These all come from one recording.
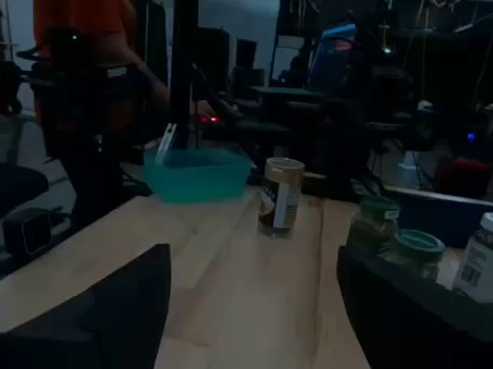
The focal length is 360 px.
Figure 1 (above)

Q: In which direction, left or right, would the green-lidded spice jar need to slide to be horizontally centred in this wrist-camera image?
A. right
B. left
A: B
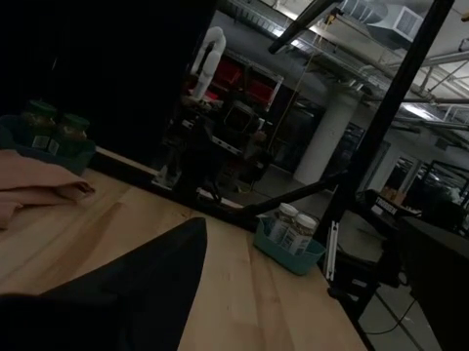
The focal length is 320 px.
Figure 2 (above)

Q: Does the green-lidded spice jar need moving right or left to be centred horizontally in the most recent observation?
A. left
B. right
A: B
